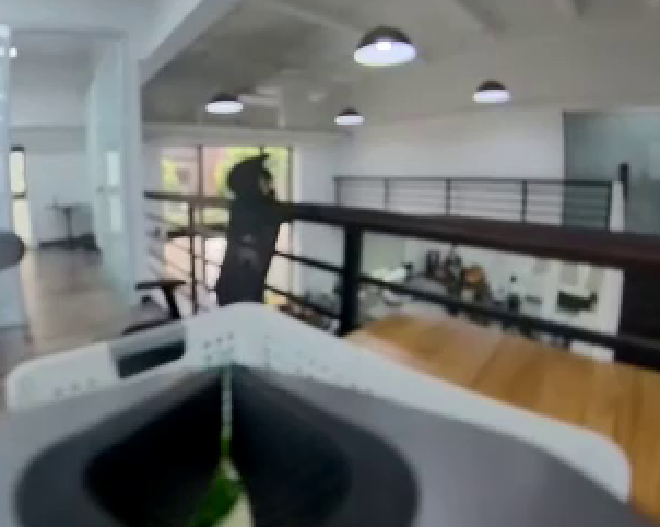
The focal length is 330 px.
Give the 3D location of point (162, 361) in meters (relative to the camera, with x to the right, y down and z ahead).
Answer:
(-0.158, 0.103, 0.294)

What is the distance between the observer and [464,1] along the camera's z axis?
13.148 feet

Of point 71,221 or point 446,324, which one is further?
point 71,221

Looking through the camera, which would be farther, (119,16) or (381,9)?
(381,9)

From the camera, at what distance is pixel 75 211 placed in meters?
4.137

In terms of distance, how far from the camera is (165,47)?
187.7cm

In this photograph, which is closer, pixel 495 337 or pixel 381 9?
pixel 495 337

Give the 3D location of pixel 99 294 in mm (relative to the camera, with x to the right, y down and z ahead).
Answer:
(-2179, 376, 2661)

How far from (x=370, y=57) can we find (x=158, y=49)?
1.876m

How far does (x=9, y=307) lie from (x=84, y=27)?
2344mm

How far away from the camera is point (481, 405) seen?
233 mm

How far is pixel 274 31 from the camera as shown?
14.691 ft

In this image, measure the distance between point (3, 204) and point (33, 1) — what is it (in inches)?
65.46

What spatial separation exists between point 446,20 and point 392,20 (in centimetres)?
91.4

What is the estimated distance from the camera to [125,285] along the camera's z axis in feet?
8.074

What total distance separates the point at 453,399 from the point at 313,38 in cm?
603.6

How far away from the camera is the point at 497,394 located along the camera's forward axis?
1.851 feet

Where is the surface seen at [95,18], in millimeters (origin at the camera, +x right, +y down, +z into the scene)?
(-1741, -1935, 1667)

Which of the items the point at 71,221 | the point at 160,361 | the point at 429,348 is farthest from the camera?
the point at 71,221

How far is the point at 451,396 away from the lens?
0.248m

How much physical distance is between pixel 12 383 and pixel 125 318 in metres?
2.547

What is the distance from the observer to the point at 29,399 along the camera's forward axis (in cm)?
17.7

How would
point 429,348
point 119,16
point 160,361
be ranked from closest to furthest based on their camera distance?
point 160,361 < point 429,348 < point 119,16
